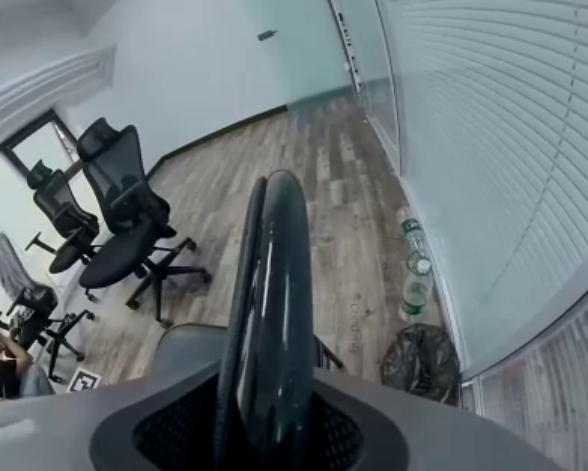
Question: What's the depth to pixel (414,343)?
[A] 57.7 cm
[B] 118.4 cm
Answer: [A]

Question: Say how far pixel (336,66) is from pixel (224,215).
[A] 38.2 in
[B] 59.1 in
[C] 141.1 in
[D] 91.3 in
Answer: [D]

